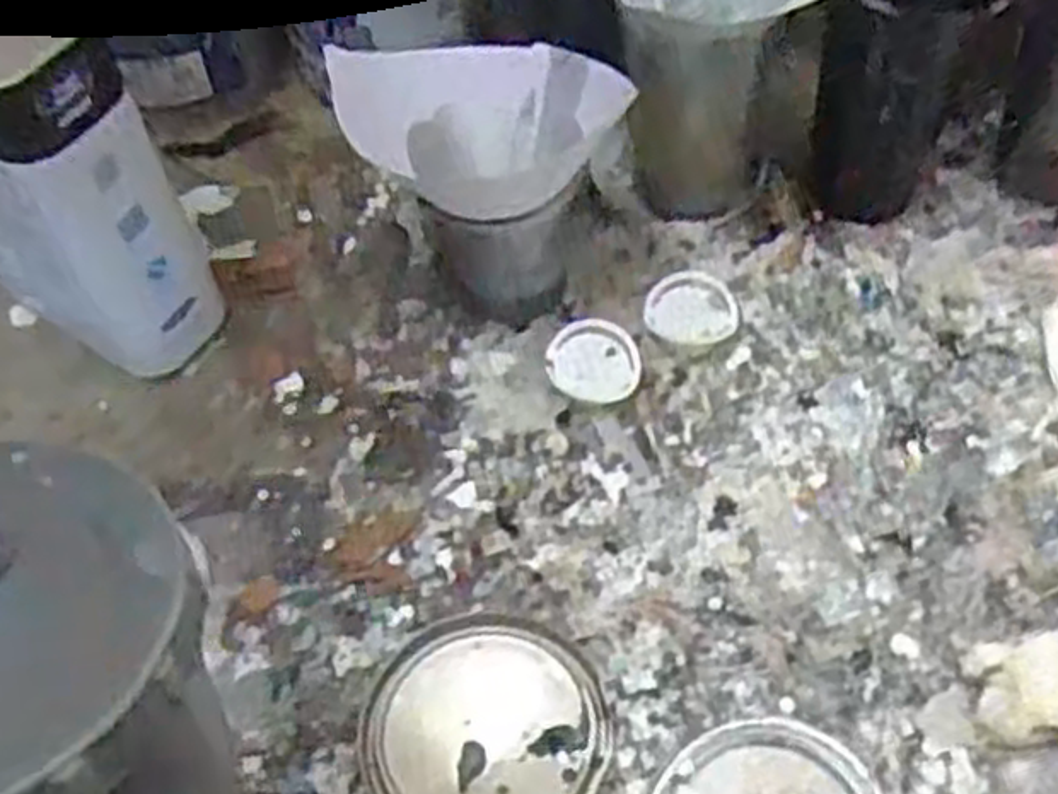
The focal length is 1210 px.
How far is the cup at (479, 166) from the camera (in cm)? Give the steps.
Edges: (331, 92), (637, 92)
Real size ≈ 14.1 cm
Size in the image = 637 − 331 = 306 px
Distance from the camera = focal length × real size ÷ size in the image = 1210 × 14.1 ÷ 306 = 55.8 cm
